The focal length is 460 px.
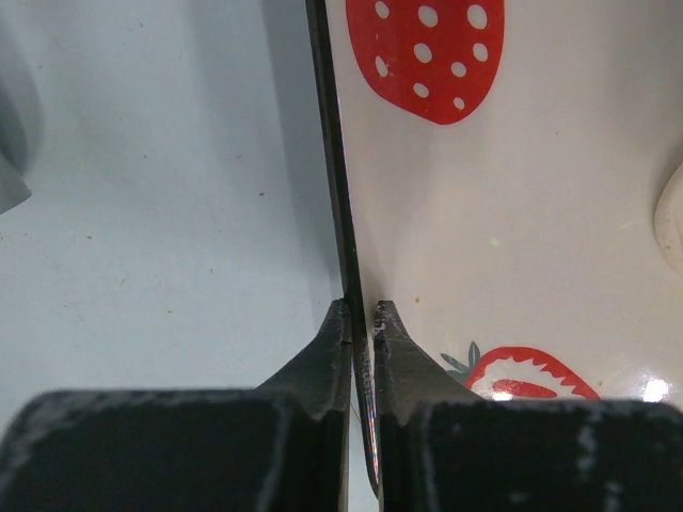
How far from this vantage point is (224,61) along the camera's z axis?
0.438 ft

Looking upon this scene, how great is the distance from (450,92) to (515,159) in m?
0.03

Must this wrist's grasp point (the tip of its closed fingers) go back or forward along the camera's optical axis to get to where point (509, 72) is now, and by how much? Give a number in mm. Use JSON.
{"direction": "back", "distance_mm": 21}

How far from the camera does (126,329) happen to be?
16.8cm

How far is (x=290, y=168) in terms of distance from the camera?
145 millimetres

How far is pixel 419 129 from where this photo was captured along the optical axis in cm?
13.4

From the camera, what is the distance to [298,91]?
0.14 m

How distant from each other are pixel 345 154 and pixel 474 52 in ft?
0.15

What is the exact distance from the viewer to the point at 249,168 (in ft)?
0.47

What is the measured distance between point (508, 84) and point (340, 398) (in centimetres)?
10.3

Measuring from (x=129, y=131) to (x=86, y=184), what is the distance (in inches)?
0.89

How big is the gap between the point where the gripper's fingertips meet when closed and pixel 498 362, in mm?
57

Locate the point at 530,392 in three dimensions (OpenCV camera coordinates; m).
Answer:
(0.073, 0.052, 0.171)

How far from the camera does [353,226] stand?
0.15 metres

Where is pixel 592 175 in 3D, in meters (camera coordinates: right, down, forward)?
(0.079, -0.025, 0.139)

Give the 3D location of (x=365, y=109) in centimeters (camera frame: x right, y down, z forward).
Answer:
(0.7, -4.3, 13.3)

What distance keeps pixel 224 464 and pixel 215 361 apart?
147mm

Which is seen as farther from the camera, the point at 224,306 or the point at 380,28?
the point at 224,306

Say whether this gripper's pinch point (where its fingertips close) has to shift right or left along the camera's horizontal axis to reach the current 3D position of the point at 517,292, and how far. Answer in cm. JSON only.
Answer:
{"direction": "right", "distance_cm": 5.3}

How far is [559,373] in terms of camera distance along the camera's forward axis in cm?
16.8

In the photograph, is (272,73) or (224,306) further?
(224,306)

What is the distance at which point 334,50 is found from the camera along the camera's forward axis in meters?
0.13

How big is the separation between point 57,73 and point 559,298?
0.17 m

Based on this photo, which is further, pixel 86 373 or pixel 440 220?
pixel 86 373

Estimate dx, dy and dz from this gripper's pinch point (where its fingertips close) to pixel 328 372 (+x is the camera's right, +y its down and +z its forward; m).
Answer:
(-0.011, 0.003, -0.059)
